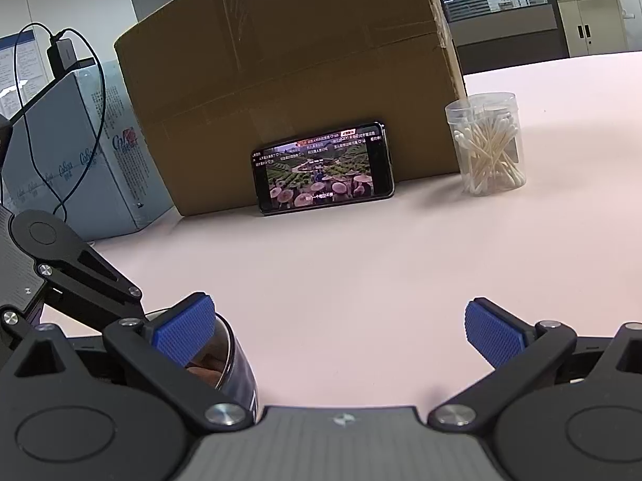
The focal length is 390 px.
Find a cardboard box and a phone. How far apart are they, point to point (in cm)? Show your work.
Cardboard box: at (321, 32), depth ~ 39.1 cm
Phone: at (344, 165), depth ~ 42.1 cm
Offset across the image ~ 14.4 cm
Depth offset = 42.1 - 39.1 = 3.0 cm
Straight-line distance = sqrt(offset across the image**2 + depth offset**2) = sqrt(14.4**2 + 3.0**2) = 14.7 cm
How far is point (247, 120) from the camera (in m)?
0.468
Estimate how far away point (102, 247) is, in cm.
59.3
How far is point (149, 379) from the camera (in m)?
0.063
